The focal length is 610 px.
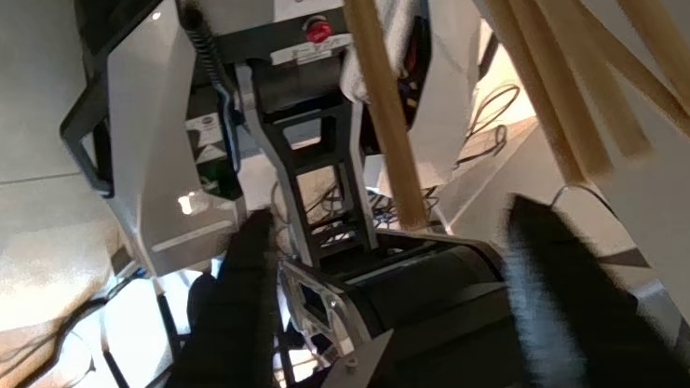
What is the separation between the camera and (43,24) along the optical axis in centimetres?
78.9

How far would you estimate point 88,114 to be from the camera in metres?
0.666

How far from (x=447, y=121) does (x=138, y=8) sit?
0.466 m

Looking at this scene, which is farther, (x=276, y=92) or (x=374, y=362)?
(x=276, y=92)

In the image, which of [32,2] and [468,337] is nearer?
[468,337]

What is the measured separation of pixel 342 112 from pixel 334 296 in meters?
0.308

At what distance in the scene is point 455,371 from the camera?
44.0 cm

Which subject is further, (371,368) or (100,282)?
(100,282)

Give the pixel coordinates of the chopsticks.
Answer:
(540, 50)

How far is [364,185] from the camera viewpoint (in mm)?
862

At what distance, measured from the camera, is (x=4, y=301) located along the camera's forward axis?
51.64 inches

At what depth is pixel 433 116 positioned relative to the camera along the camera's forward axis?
874 millimetres

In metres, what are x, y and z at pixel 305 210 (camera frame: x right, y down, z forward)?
(-0.058, 0.024, 0.873)

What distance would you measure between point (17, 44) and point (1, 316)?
82.0cm

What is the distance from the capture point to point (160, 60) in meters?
0.615

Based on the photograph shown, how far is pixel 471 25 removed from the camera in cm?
76.0

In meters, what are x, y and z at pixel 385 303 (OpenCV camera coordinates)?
(0.035, 0.100, 0.548)

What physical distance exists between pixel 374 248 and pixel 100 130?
1.261 ft
